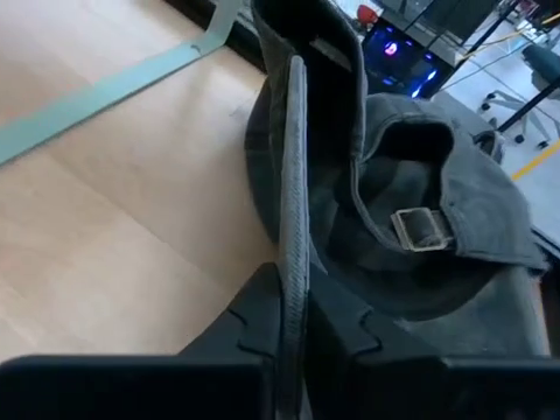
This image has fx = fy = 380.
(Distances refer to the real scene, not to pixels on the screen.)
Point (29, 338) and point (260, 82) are 21 centimetres apart.
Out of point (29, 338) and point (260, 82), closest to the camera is point (29, 338).
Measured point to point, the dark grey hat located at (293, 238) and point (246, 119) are 15 centimetres apart.
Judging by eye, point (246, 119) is 23 centimetres from the camera.
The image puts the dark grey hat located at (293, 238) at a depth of 9 centimetres.
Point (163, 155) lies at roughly 18 centimetres from the camera.
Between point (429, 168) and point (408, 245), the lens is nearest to point (408, 245).
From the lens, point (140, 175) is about 16 centimetres away.
